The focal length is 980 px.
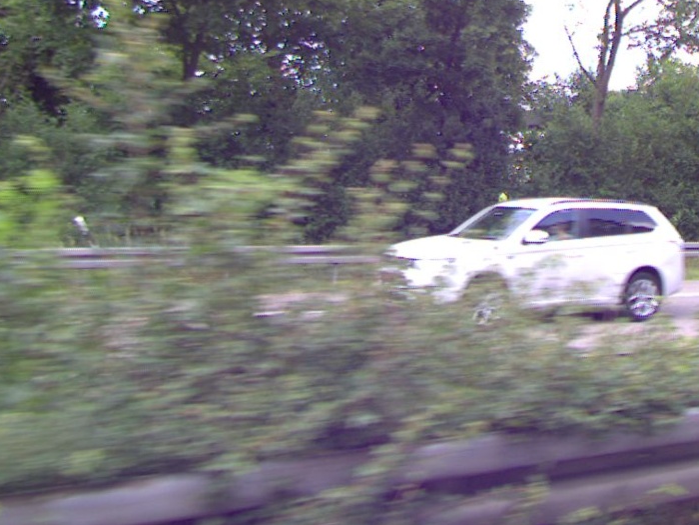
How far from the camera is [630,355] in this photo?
140 inches

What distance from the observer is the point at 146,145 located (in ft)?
10.9

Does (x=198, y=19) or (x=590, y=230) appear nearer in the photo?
(x=590, y=230)

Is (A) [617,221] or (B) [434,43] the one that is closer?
(A) [617,221]

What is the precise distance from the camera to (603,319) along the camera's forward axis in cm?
328

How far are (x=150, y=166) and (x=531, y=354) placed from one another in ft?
4.82

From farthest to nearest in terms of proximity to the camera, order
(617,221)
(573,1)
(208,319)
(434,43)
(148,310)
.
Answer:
(573,1)
(434,43)
(617,221)
(208,319)
(148,310)

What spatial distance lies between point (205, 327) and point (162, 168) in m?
0.69

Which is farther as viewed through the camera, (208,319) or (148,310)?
(208,319)

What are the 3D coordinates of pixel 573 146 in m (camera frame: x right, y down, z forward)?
(5.55, -2.75, 23.75)

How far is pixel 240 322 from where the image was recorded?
2998 mm

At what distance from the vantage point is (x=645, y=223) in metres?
13.7

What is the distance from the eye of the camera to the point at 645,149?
24526 millimetres

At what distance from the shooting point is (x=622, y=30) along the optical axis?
23871 millimetres

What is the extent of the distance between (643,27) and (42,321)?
22.9 meters

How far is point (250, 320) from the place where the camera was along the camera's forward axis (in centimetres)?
283

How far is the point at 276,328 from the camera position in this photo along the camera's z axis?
2.75m

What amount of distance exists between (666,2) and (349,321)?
20.1m

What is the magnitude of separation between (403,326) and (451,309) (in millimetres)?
428

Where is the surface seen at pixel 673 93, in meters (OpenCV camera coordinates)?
(11.10, -5.53, 32.43)

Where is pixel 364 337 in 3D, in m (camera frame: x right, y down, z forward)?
(0.05, 0.22, 3.02)

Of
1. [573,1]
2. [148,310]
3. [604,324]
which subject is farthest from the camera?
[573,1]

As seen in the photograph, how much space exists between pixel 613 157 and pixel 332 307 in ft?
74.5
